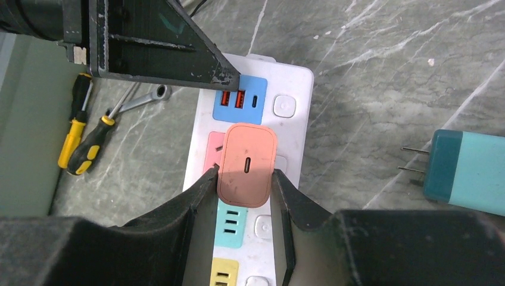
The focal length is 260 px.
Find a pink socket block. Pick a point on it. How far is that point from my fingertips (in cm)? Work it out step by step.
Where the fingertips would meet: pixel (247, 174), depth ≈ 14.9 cm
Pink socket block: pixel (249, 146), depth ≈ 13.3 cm
Ahead = object depth − fingertip depth = 13.3 − 14.9 = -1.6 cm
Right of the fingertips ≈ 0.2 cm
Down from the fingertips ≈ -1.6 cm
Total distance = √(ahead² + right² + down²) = √((-1.6)² + 0.2² + (-1.6)²) = 2.3 cm
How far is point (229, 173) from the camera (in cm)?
13.2
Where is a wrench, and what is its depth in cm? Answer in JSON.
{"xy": [160, 95], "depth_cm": 32.8}
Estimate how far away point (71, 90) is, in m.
0.43
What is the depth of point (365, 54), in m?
0.20
